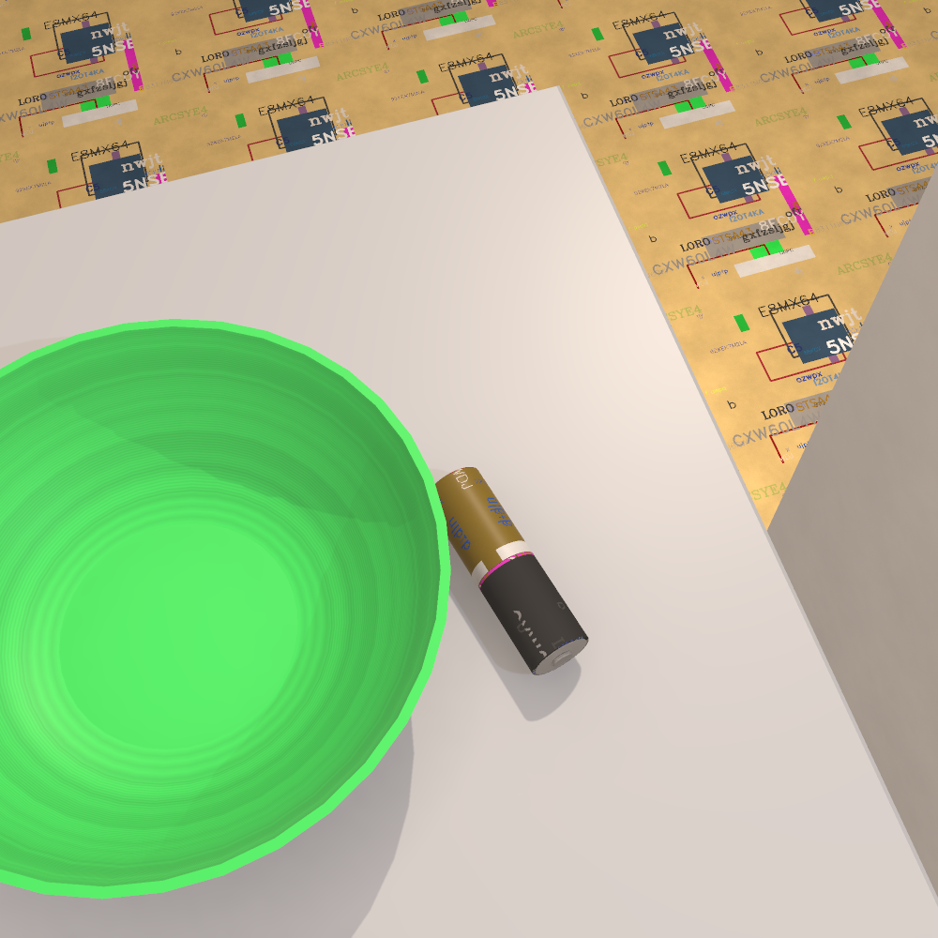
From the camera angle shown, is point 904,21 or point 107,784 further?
point 904,21

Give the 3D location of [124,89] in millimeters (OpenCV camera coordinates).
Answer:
(-491, -540, 1756)

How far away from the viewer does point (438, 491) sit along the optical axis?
40.7 centimetres

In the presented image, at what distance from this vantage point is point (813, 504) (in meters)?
0.976

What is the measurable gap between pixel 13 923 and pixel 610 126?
1.510 m

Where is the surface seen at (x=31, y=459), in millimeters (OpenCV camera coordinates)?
(-145, -3, 408)

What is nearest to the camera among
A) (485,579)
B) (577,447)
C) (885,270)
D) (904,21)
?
(485,579)

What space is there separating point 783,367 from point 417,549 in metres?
1.222

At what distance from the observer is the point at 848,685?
1010 mm

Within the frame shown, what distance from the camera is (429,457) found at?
435 millimetres

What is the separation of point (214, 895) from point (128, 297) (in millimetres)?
224

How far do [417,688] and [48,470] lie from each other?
156 millimetres

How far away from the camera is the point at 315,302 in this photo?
1.530 feet

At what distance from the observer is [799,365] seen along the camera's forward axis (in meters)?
1.521

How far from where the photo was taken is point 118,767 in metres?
0.380

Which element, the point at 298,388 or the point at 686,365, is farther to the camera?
the point at 686,365

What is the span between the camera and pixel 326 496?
16.11 inches

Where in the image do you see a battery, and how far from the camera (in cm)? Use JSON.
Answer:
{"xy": [508, 573], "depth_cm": 39.1}
